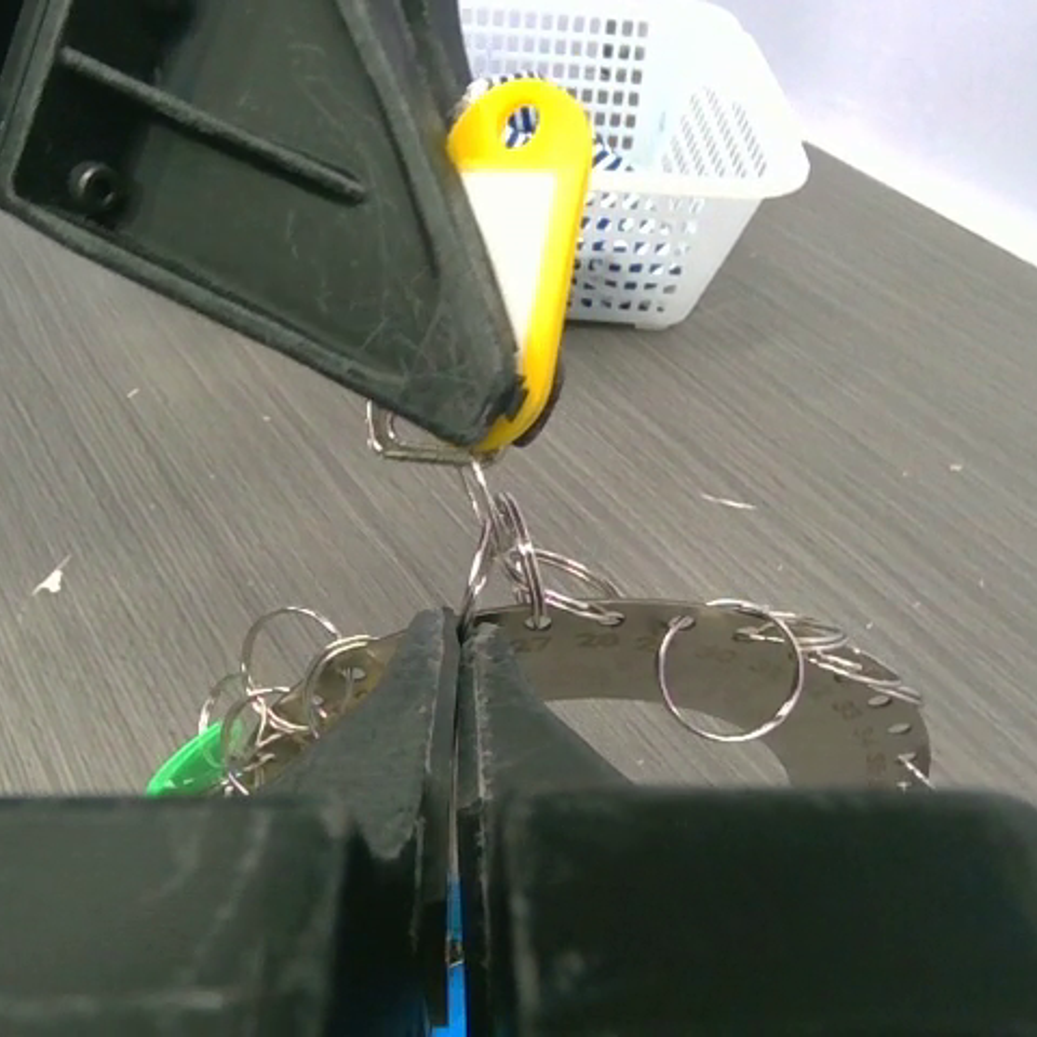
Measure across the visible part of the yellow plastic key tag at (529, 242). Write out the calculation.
Physical span ≈ 4.4 cm
Edge pixels: (514, 80), (545, 414)
Apparent span = √((545 - 514)² + (414 - 80)²) = 335 px
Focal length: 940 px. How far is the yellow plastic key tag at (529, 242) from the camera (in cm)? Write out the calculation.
Depth = focal length × physical span / apparent span = 940 × 4.4 / 335 = 12.3 cm
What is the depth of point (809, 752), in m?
0.163
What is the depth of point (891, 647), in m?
0.375
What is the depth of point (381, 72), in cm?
12.0
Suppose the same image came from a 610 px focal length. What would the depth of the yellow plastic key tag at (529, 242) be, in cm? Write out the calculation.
Depth = focal length × physical span / apparent span = 610 × 4.4 / 335 = 8.0 cm
